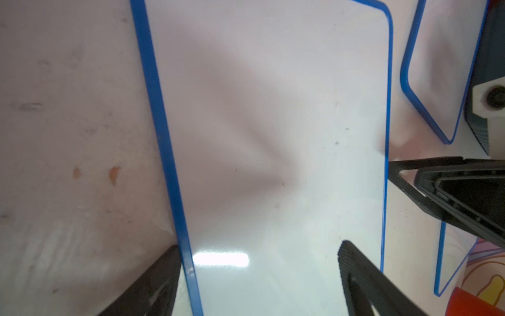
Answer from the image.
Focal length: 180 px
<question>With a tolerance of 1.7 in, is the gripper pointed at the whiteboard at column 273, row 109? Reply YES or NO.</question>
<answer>NO</answer>
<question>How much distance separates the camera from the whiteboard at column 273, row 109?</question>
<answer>approx. 4.6 in</answer>
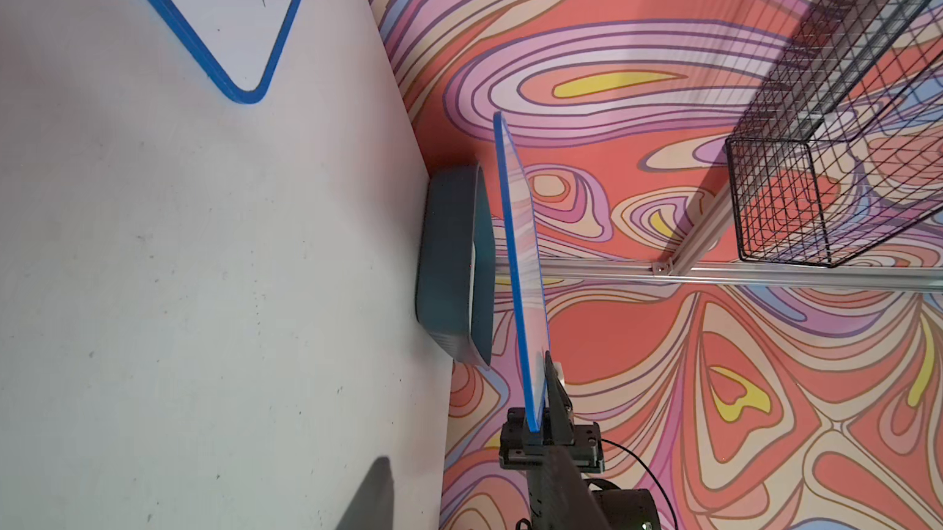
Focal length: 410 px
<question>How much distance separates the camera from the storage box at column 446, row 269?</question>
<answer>approx. 20.2 in</answer>
